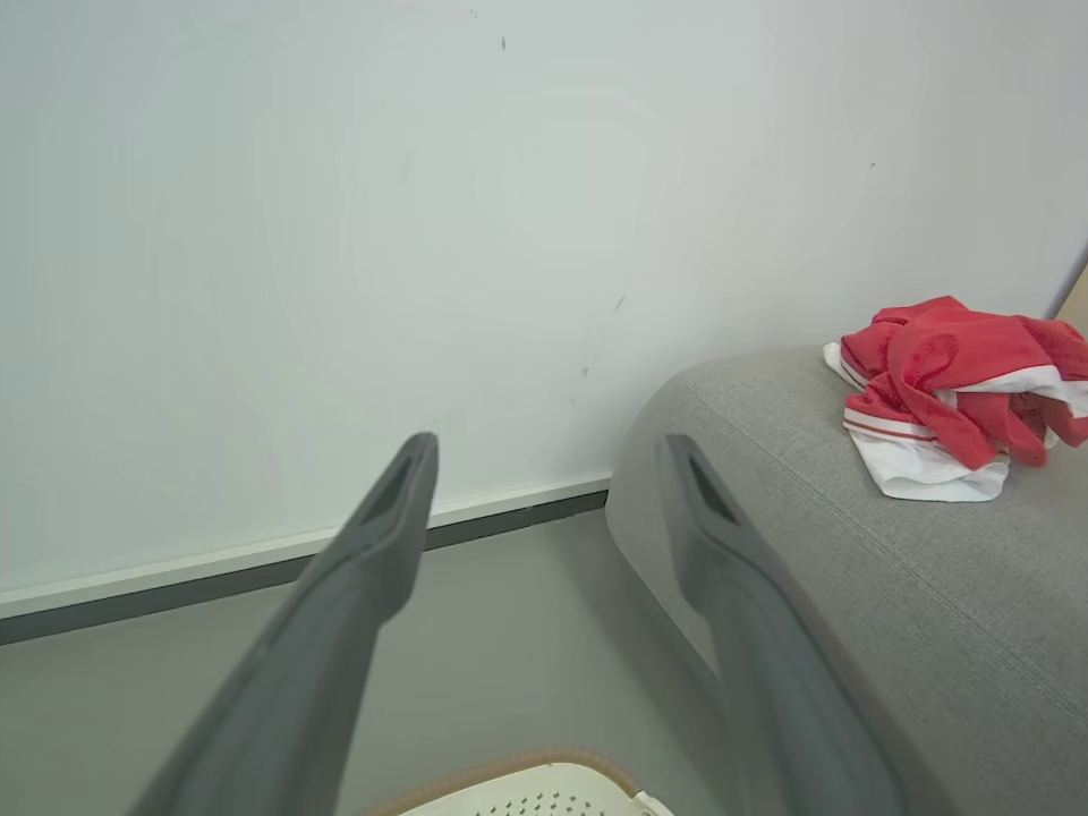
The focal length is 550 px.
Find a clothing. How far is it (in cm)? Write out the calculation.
Pixel: (961, 391)
Opposite edges: (859, 452), (1067, 324)
Apparent size = sqrt((1067 - 859)**2 + (452 - 324)**2) = 244 px
Physical size ~ 20.0 cm
Distance = focal length * physical size / apparent size = 550 * 20.0 / 244 = 45.1 cm
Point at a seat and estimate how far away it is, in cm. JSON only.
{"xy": [1008, 612], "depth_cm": 35.4}
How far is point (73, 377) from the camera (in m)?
0.445
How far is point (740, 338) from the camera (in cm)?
80.1
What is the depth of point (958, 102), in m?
0.732
